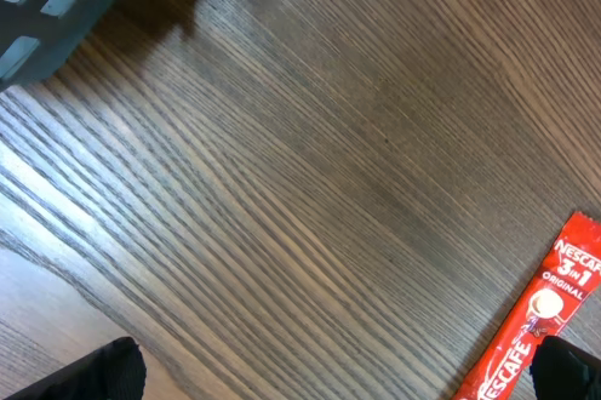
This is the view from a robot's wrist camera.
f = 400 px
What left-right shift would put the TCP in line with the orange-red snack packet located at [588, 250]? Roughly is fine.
Right: 14cm
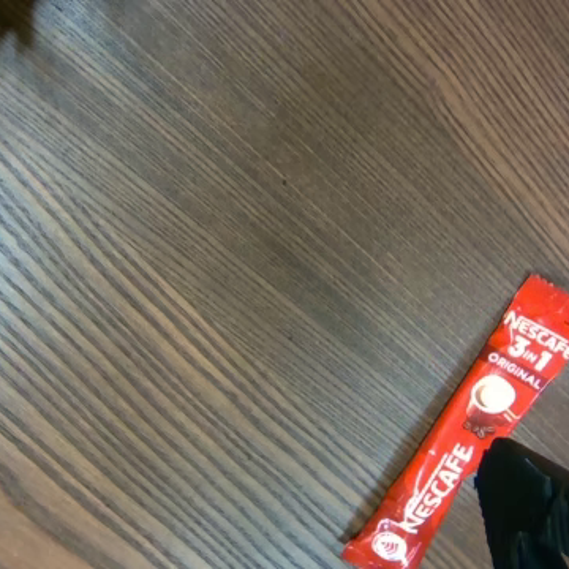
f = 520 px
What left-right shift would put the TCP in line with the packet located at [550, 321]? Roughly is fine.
Right: 14cm
